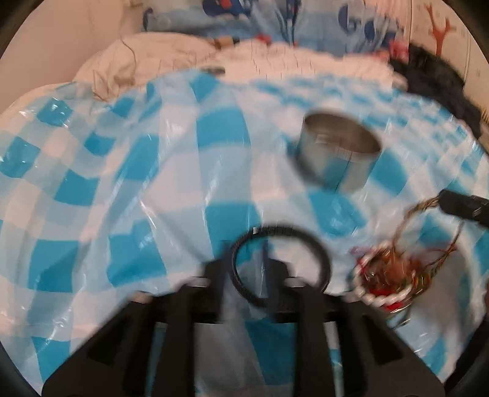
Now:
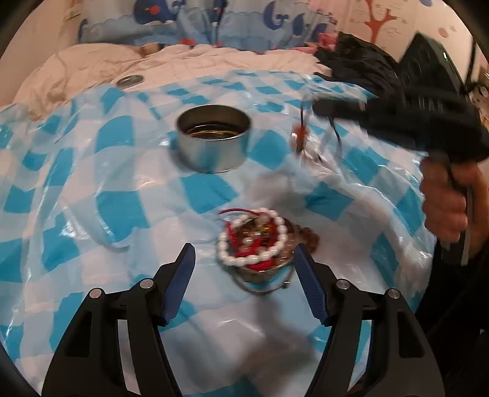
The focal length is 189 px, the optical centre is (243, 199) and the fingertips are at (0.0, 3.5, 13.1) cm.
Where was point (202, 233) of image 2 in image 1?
[335, 264]
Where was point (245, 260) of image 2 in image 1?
[384, 300]
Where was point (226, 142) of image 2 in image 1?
[356, 160]
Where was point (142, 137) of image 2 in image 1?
[257, 135]
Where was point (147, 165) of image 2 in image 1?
[264, 170]
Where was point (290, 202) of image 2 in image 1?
[410, 235]
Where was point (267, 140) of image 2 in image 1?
[385, 161]
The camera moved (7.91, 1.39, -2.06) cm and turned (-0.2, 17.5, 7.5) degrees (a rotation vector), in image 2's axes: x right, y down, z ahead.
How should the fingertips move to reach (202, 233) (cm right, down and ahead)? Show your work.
Same point in image 1: (335, 264)
Lens distortion: too large to triangulate
Estimated depth ≈ 17.9 cm
Right of the camera = (x − centre x) × depth / focal length = (202 − 243) × 17.9 / 189 = -3.9 cm
Down from the camera = (y − centre y) × depth / focal length = (233 − 199) × 17.9 / 189 = 3.2 cm
From the fingertips = (right, down, depth) − fingertips = (-3.9, 3.2, 17.9) − (0.0, 3.5, 13.1) = (-3.9, -0.3, 4.8) cm
Between the fingers? no
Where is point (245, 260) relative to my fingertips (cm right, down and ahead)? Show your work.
Same point in image 1: (384, 300)
Lens distortion: too large to triangulate
Estimated depth ≈ 14.4 cm
Right of the camera ≈ 0.2 cm
Down from the camera ≈ 4.8 cm
From the fingertips = (right, down, depth) − fingertips = (0.2, 4.8, 14.4) − (0.0, 3.5, 13.1) = (0.2, 1.3, 1.3) cm
Between the fingers? maybe
